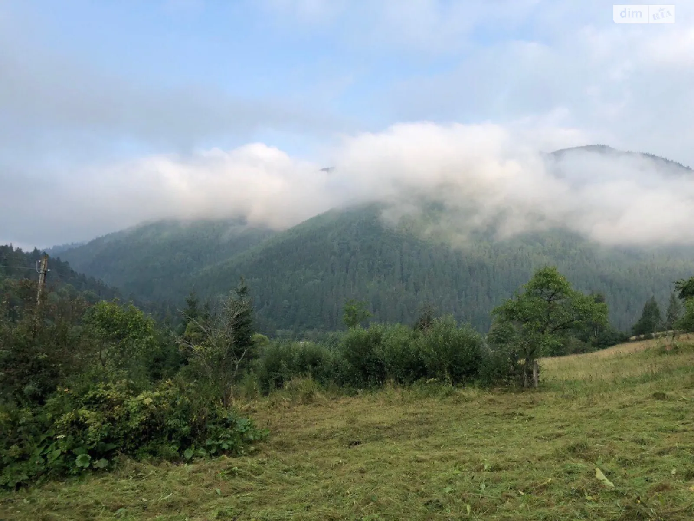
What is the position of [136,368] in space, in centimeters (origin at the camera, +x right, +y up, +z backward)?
(-650, -335, -1211)

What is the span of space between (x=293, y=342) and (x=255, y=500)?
16.9 m

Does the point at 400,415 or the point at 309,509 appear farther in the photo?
the point at 400,415

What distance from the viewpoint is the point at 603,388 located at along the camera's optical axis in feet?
43.9

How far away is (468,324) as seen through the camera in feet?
57.6

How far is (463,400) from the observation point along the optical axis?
13289mm

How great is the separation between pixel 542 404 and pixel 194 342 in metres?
13.2

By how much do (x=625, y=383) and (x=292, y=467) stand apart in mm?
13176

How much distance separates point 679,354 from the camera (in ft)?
74.7

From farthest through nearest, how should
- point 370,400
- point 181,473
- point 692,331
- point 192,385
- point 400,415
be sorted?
point 692,331 > point 370,400 > point 400,415 > point 192,385 > point 181,473

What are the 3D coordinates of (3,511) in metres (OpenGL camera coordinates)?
(-5.06, -3.70, -5.77)

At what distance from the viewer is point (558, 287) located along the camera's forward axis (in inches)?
620

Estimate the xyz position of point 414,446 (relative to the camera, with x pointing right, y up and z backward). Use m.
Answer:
(1.41, -3.87, -8.17)

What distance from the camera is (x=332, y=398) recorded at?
51.5 feet

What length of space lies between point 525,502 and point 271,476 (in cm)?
403

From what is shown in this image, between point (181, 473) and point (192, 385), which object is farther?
point (192, 385)

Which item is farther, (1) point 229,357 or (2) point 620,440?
(1) point 229,357

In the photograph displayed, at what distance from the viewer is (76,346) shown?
932 centimetres

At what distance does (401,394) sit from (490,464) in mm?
8695

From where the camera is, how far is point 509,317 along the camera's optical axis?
1680 cm

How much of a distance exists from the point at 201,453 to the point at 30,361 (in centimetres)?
426

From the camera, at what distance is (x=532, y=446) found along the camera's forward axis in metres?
7.32

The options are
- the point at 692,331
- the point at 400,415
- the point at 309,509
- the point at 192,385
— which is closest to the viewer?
the point at 309,509
